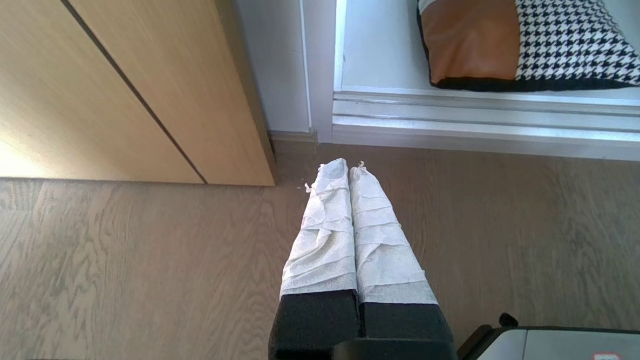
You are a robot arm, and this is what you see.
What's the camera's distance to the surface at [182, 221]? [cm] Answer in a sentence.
Along the camera's viewing axis, the surface at [182, 221] is 76.2 cm out.
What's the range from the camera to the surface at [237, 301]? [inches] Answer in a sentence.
From where the picture was taken, the surface at [237, 301] is about 27.4 in away.
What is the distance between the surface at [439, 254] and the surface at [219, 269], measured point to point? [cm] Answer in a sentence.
The estimated distance from the surface at [219, 269] to the surface at [439, 254] is 46.3 cm.
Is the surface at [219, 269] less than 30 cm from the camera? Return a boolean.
False
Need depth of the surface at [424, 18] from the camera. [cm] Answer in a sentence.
The distance between the lens and the surface at [424, 18] is 80.9 cm.
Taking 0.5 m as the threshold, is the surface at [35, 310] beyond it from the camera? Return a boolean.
True
